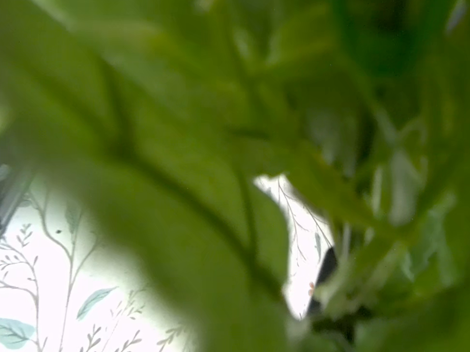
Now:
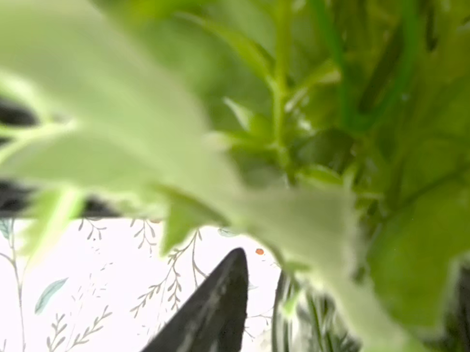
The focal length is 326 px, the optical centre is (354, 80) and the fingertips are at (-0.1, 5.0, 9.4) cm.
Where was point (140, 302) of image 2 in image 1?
[167, 336]
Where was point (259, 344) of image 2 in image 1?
out of view
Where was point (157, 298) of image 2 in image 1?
[183, 338]
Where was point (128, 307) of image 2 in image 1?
[156, 338]
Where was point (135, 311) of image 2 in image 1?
[161, 345]
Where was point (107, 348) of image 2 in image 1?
out of view
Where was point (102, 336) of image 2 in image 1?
out of view
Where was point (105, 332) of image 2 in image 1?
out of view
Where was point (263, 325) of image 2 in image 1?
out of view
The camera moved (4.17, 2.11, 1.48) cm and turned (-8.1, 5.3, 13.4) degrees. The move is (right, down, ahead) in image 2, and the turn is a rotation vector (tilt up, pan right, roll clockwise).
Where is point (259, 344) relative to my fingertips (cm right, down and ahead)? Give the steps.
In image 1: out of view, so can't triangulate
Depth by eye ≈ 26.3 cm
Right of the camera ≈ -7.6 cm
Down from the camera ≈ 20.1 cm
From the fingertips = (right, down, depth) − fingertips = (-7.6, 20.1, 26.3) − (-0.1, 5.0, 9.4) = (-7.5, 15.1, 16.9) cm
Would the fingertips close on that exact spot? no
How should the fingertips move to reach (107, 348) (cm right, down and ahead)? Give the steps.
In image 1: out of view, so can't triangulate
Depth by eye ≈ 23.8 cm
Right of the camera ≈ -18.0 cm
Down from the camera ≈ 18.5 cm
From the fingertips = (right, down, depth) − fingertips = (-18.0, 18.5, 23.8) − (-0.1, 5.0, 9.4) = (-17.9, 13.5, 14.4) cm
Would the fingertips close on that exact spot? no
